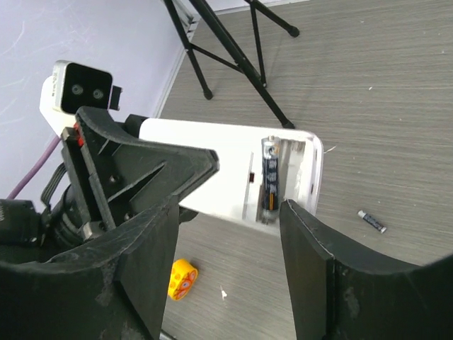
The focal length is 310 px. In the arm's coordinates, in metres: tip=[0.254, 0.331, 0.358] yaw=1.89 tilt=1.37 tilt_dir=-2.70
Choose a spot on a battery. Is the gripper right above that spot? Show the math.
Battery: at (271, 142)
Going straight down, the gripper lands at: (245, 215)
Offset right in the image ~ 0.023 m
Offset up in the image ~ 0.030 m
Image right, in the arm's axes = (cos(yaw), sin(yaw)) = (cos(1.89), sin(1.89)) = (-0.314, 0.949)
Image up, in the arm's axes = (-sin(yaw), cos(yaw)) = (-0.949, -0.314)
Move = offset right * image right + offset up * image up = 0.023 * (-0.314, 0.949) + 0.030 * (-0.949, -0.314) = (-0.036, 0.012) m
New position = tip + move = (0.254, 0.331) + (-0.036, 0.012) = (0.218, 0.343) m
Distance to move = sqrt((-0.036)**2 + 0.012**2) = 0.038 m
Lined up (within 0.02 m)? 0.038 >= 0.02, so no
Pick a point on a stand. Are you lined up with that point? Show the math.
Stand: at (242, 66)
Going straight down, the gripper lands at: (245, 215)
Offset right in the image ~ -0.092 m
Offset up in the image ~ 0.294 m
Image right, in the arm's axes = (cos(yaw), sin(yaw)) = (cos(1.89), sin(1.89)) = (-0.314, 0.949)
Image up, in the arm's axes = (-sin(yaw), cos(yaw)) = (-0.949, -0.314)
Move = offset right * image right + offset up * image up = -0.092 * (-0.314, 0.949) + 0.294 * (-0.949, -0.314) = (-0.250, -0.180) m
New position = tip + move = (0.254, 0.331) + (-0.250, -0.180) = (0.004, 0.151) m
Distance to move = sqrt((-0.250)**2 + (-0.180)**2) = 0.308 m
Lined up (within 0.02 m)? 0.308 >= 0.02, so no
